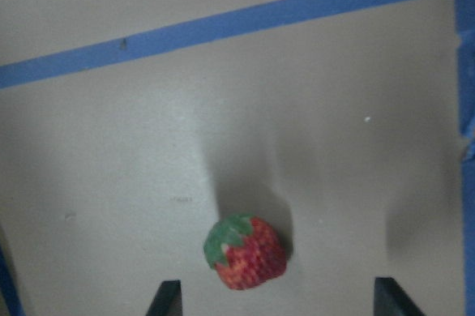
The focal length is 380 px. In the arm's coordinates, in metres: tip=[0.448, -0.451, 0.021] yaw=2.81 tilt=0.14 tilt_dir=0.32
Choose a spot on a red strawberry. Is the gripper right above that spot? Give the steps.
Red strawberry: pixel (243, 249)
Going straight down, the gripper lands at: (277, 281)
Offset right in the picture ≈ -0.013 m
Offset up in the picture ≈ 0.018 m
Picture right, in the arm's axes = (cos(yaw), sin(yaw)) = (cos(2.81), sin(2.81)) = (-0.946, 0.326)
Picture up, in the arm's axes = (-sin(yaw), cos(yaw)) = (-0.326, -0.946)
Move = offset right × picture right + offset up × picture up = -0.013 × (-0.946, 0.326) + 0.018 × (-0.326, -0.946) = (0.006, -0.021) m
Goal = tip + move = (0.448, -0.451) + (0.006, -0.021) = (0.454, -0.472) m
Length of the move = √(0.006² + (-0.021)²) = 0.022 m
Lined up (within 0.02 m)? 0.022 ≥ 0.02, so no
